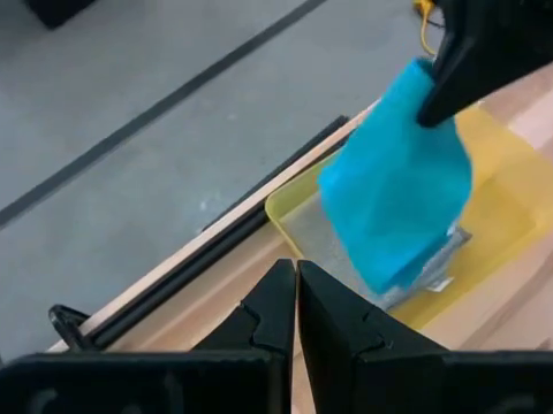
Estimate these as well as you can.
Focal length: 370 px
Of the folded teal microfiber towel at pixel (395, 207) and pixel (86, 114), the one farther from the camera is pixel (86, 114).
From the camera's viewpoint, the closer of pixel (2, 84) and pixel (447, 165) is pixel (447, 165).
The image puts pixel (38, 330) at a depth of 1.27m.
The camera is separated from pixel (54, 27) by 2.05m.
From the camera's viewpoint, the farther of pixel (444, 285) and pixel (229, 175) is pixel (229, 175).
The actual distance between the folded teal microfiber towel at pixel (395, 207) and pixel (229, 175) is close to 1.23m.
